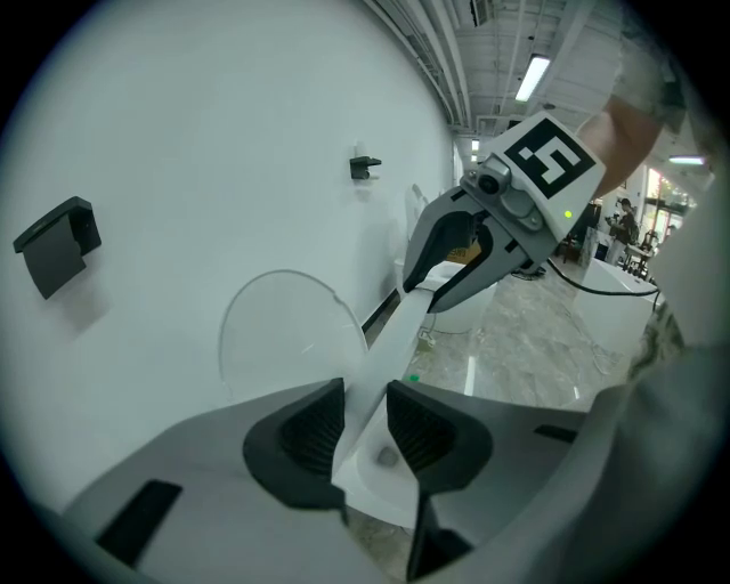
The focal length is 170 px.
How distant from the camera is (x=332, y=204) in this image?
2.474 feet

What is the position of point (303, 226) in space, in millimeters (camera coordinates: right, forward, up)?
(-248, 659, 278)

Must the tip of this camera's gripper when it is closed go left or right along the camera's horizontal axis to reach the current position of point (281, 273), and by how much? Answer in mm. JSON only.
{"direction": "left", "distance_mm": 164}

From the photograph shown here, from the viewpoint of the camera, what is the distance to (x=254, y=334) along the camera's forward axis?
0.262 meters

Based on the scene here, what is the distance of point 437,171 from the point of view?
89.54 inches

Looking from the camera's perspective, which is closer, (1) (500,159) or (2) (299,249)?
(1) (500,159)

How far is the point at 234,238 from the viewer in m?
0.451

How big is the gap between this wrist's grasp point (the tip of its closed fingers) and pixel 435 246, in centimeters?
14.1

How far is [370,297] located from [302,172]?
0.894 metres

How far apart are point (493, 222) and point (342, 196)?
82.0 centimetres

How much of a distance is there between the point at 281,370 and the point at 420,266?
1.023 ft

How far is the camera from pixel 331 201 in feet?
2.436

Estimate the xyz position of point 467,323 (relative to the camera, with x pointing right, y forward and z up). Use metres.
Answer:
(0.738, 1.131, -0.211)

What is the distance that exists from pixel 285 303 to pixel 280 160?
0.546m

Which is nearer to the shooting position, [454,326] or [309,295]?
[309,295]

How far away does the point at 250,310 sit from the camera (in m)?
0.256

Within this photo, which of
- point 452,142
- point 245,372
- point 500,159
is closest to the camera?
point 500,159

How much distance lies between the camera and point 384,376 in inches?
4.25

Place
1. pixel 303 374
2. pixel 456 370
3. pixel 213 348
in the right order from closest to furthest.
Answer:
1. pixel 303 374
2. pixel 213 348
3. pixel 456 370

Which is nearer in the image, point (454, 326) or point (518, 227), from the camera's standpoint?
point (518, 227)

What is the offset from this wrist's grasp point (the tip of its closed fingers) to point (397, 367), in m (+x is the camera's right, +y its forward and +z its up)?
(0.014, 0.000, 0.004)

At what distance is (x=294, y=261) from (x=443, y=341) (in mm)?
1083

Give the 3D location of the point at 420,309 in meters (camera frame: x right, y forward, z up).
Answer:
(0.045, 0.135, -0.013)

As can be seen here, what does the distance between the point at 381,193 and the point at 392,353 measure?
1217mm

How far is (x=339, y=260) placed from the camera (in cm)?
88.9

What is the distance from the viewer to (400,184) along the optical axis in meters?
1.294

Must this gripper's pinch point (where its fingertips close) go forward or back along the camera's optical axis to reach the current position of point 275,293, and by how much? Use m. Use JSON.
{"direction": "forward", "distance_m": 0.185}
